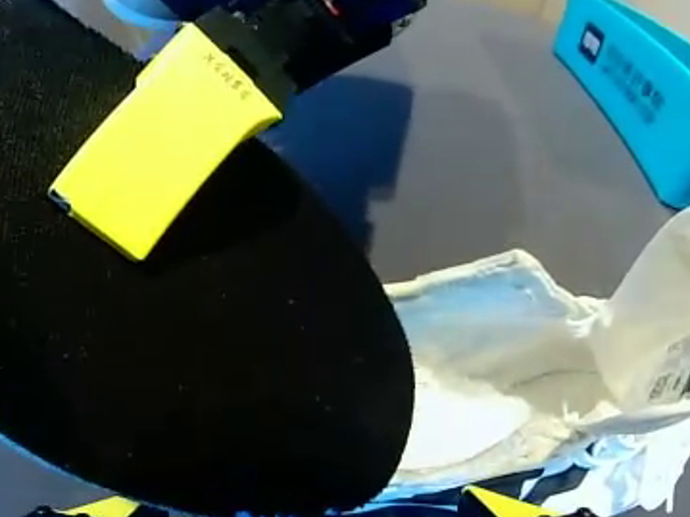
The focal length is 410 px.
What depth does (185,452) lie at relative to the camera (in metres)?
0.056

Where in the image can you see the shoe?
(575, 354)

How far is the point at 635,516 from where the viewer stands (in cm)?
16.7

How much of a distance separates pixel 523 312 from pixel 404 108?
30.0 cm

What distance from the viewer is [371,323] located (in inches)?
4.45

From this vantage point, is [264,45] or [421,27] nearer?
[264,45]

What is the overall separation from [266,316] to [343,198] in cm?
22.6

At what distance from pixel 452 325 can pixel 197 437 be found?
118 millimetres

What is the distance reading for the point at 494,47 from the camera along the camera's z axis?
524 mm

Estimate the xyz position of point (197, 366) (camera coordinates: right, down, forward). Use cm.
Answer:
(-2.6, 1.8, 6.5)

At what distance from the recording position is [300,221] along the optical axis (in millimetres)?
104

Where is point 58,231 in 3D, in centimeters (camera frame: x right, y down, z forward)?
(-4.4, -0.7, 5.2)

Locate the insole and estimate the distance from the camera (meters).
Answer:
(97, 258), 0.056 meters

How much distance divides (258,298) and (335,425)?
35mm

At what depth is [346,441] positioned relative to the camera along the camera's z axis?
3.53 inches

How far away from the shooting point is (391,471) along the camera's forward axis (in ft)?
0.330

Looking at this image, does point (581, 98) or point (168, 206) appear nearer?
point (168, 206)

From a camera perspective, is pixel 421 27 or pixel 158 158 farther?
pixel 421 27

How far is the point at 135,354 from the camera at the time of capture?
0.056m
